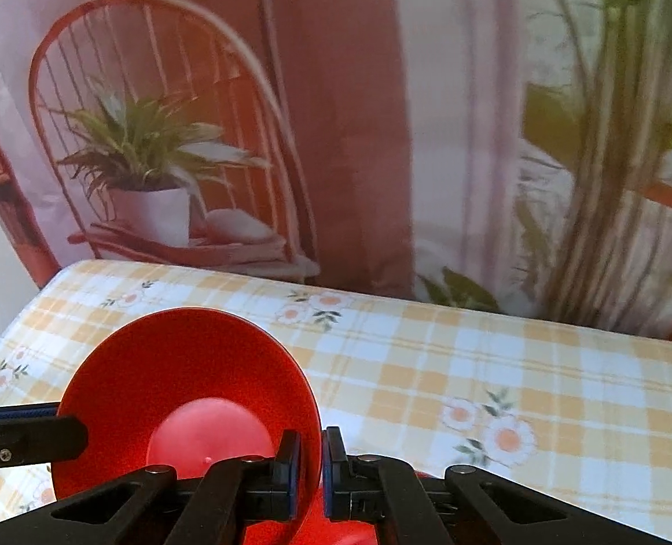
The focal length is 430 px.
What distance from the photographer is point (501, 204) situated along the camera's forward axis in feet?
1.198

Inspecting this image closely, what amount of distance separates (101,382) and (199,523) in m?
0.125

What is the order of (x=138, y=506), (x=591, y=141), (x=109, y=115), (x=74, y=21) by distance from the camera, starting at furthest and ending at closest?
(x=109, y=115) → (x=74, y=21) → (x=591, y=141) → (x=138, y=506)

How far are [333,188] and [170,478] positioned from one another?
14.76 inches

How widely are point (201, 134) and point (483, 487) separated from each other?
1.427 ft

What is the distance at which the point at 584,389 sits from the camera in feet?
0.929

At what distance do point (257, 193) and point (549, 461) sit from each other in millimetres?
381

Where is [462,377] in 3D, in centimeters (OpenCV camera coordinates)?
(9.6, 7.6, 30.8)

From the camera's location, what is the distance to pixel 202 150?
1.456 feet

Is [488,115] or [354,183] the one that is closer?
[488,115]

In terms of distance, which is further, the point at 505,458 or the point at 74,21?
the point at 74,21

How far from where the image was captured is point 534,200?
34.7cm

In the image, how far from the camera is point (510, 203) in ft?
1.184

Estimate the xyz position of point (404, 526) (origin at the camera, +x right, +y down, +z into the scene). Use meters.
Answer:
(0.012, 0.041, 0.061)

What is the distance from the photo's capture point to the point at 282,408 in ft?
0.543

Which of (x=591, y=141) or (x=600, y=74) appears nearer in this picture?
(x=600, y=74)

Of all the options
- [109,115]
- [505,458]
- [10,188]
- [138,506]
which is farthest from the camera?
[10,188]

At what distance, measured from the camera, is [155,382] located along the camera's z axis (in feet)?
0.573

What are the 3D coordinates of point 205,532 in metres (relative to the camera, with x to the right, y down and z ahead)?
(-0.021, 0.041, 0.058)

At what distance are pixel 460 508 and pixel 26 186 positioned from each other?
31.51 inches

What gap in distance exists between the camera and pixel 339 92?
355mm

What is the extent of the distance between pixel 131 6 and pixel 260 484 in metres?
0.454

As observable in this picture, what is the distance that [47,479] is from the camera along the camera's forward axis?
10.42 inches
